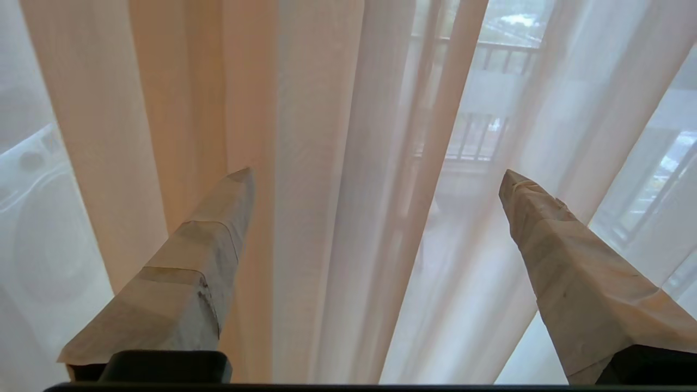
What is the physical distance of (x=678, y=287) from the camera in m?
0.702
